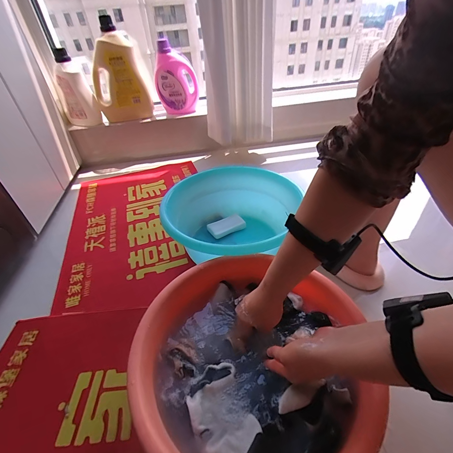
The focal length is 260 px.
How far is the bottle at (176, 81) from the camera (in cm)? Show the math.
Edge pixels: (165, 37), (175, 116)
Physical span ≈ 36.5 cm
Span in pixels = √((175 - 165)² + (116 - 37)²) = 80 px
Distance from the camera = focal length × physical span / span in pixels = 260 × 36.5 / 80 = 118.6 cm
